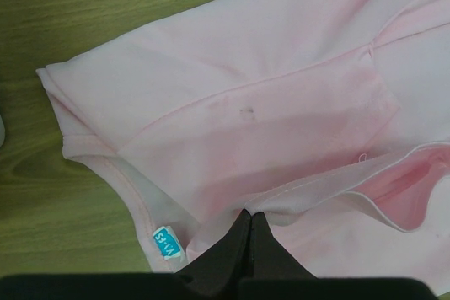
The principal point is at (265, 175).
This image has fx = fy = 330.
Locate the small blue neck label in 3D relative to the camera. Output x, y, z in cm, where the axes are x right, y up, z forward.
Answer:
[-7.0, -4.4, 23.1]
